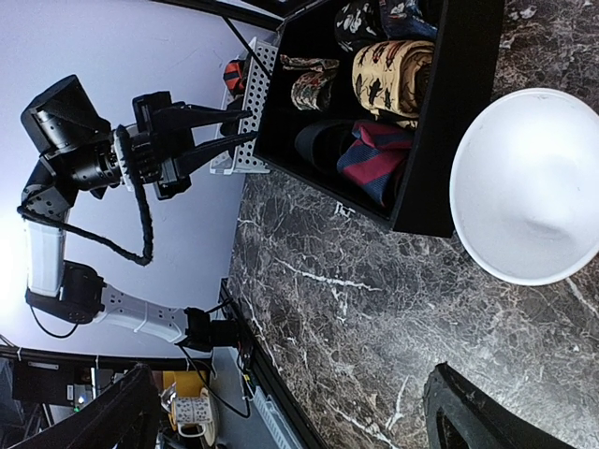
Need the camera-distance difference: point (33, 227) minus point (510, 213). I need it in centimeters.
11.1 centimetres
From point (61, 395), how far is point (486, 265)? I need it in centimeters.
117.8 centimetres
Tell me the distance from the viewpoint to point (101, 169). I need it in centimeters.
27.6 centimetres
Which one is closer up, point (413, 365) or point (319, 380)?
Point (413, 365)
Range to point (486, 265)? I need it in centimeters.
17.0 centimetres
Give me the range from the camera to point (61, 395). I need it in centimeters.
76.0 centimetres
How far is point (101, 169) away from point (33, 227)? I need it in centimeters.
13.6 centimetres
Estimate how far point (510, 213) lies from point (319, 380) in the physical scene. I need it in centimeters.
33.4 centimetres
